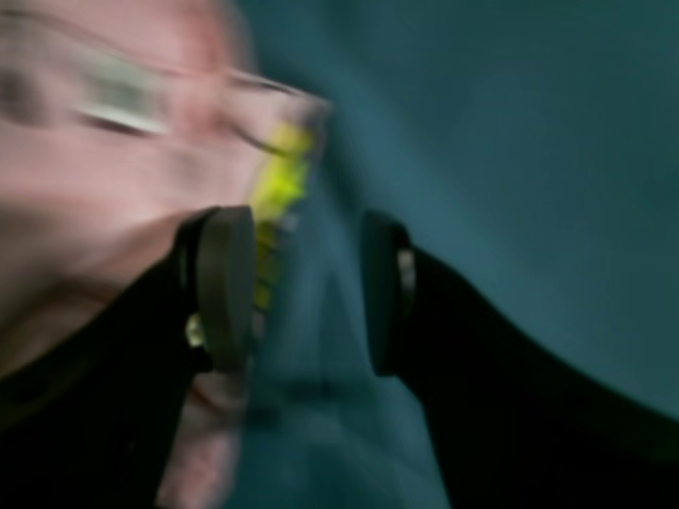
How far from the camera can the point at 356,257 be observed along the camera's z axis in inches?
6.12

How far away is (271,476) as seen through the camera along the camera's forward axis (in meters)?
0.16

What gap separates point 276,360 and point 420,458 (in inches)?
2.65

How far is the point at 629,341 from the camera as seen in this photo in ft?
0.44

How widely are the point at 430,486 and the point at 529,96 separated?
0.15 meters

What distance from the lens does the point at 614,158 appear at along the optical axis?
0.443 ft

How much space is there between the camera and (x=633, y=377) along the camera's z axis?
135 mm

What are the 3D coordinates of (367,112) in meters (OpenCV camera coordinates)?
(0.010, -0.056, 0.154)

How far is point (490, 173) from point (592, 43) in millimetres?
52

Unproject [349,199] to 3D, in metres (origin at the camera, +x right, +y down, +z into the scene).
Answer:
(0.004, -0.022, 0.155)

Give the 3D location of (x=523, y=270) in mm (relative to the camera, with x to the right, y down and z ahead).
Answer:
(64, 6, 142)

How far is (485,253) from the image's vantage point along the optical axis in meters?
0.14

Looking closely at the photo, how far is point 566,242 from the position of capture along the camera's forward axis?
139 mm

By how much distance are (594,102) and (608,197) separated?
32 mm

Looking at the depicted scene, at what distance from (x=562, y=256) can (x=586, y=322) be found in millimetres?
23

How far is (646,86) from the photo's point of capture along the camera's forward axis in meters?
0.13

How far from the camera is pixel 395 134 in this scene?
0.497ft

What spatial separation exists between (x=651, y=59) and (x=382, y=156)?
0.292ft
